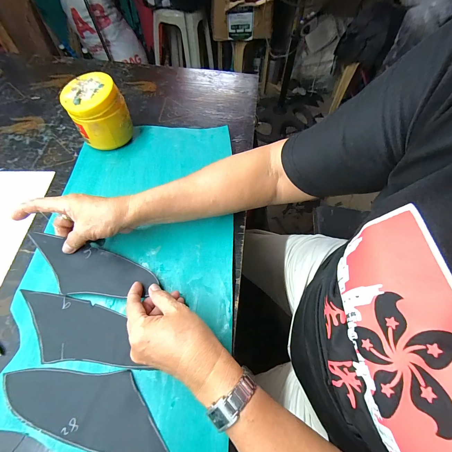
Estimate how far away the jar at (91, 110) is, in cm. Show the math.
Edge pixels: (77, 76), (123, 146)
Physical size ≈ 15.2 cm
Size in pixels = sqrt((123 - 77)^2 + (146 - 76)^2) = 84 px
Focal length ≈ 240 px
Depth = focal length * physical size / size in pixels = 240 * 15.2 / 84 = 43.4 cm
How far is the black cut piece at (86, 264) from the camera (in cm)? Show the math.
Edge pixels: (37, 247), (157, 278)
Physical size ≈ 16.7 cm
Size in pixels = sqrt((157 - 37)^2 + (278 - 247)^2) = 124 px
Depth = focal length * physical size / size in pixels = 240 * 16.7 / 124 = 32.3 cm
